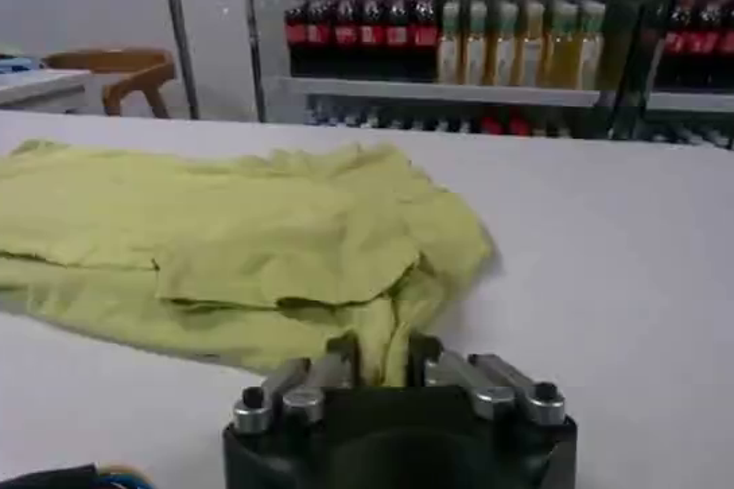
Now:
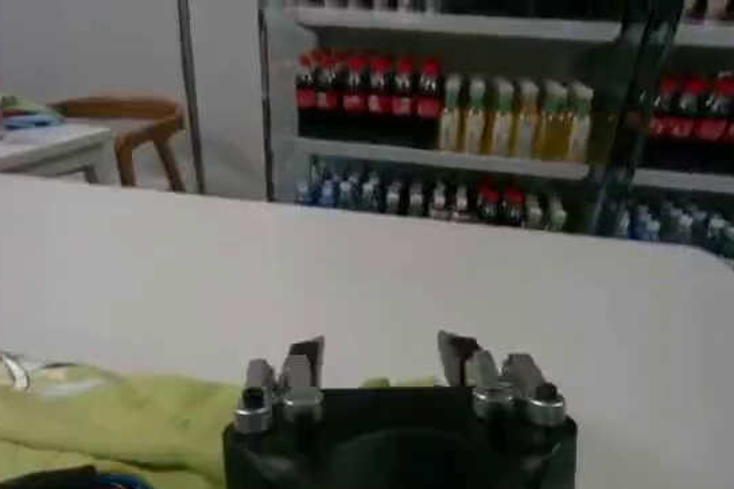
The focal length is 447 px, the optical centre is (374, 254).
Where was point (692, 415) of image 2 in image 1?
[702, 295]
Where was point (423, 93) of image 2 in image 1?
[419, 19]
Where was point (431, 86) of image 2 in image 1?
[428, 12]
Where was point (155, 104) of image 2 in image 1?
[144, 54]
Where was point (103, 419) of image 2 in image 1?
[33, 312]
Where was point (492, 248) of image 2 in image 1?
[485, 154]
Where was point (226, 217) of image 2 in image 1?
[200, 137]
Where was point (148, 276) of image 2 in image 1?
[108, 188]
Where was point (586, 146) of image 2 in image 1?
[597, 69]
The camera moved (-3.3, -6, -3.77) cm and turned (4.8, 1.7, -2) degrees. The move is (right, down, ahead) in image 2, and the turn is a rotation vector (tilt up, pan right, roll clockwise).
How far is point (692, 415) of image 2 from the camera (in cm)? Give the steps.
Same point in image 1: (702, 295)
Lens distortion: small
Corrected for the turn = (702, 295) rotated by (-4.8, -1.7, 2) degrees = (684, 343)
Parallax in y = 343 - 415 = -72 px
Pixels from centre = 343 - 254 = 89 px
Depth = (focal length * move down - pixels from centre * move ahead) / parallax = (447 * (-6) - 89 * (-3.77)) / (-72) = (-2682 - (-335.53)) / (-72) = -2346.47 / (-72) = 32.6 cm
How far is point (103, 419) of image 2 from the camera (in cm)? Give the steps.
Same point in image 1: (33, 312)
Lens distortion: small
Corrected for the turn = (33, 312) rotated by (-4.8, -1.7, 2) degrees = (4, 340)
Parallax in x = 4 - 103 = -99 px
Pixels from centre = 4 - 374 = -370 px
Depth = (focal length * move right - pixels from centre * move ahead) / parallax = (447 * (-3.3) - (-370) * (-3.77)) / (-99) = (-1475.1 - 1394.9) / (-99) = -2870 / (-99) = 29.0 cm
